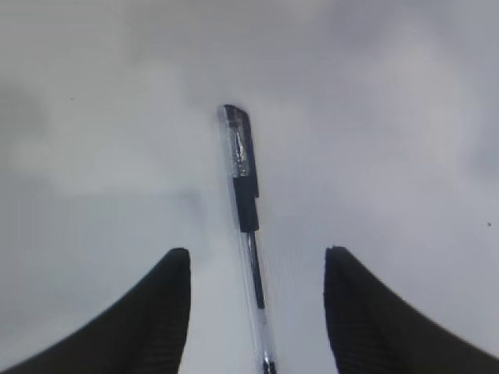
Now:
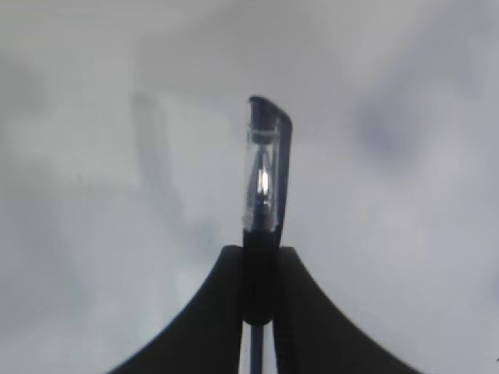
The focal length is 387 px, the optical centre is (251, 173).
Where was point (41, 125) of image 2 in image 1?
[14, 31]
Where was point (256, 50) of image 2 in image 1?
out of view
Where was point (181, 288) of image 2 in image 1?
[173, 180]
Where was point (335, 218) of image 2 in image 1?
[316, 97]
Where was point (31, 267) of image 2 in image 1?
[26, 173]
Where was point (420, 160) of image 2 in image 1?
[397, 29]
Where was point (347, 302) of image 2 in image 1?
[335, 179]
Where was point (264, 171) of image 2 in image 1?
moved
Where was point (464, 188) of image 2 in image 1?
[444, 54]
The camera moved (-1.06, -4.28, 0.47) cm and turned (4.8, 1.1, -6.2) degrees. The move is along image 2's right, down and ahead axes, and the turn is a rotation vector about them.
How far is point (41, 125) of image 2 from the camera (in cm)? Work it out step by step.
Match in image 1: (14, 31)
Lens distortion: small
With the camera's turn undone = (14, 31) rotated by (-4.8, -1.1, 6.2) degrees = (26, 41)
Parallax in y = 41 - 125 = -84 px
Pixels from centre = 41 - 173 = -132 px
Depth = (focal length × move down - pixels from centre × move ahead) / parallax = (387 × (-4.28) - (-132) × 0.47) / (-84) = (-1656.36 - (-62.04)) / (-84) = -1594.32 / (-84) = 19.0 cm
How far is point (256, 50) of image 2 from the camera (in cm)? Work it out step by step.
Match in image 1: out of view, so can't triangulate
Depth ≈ 20.0 cm
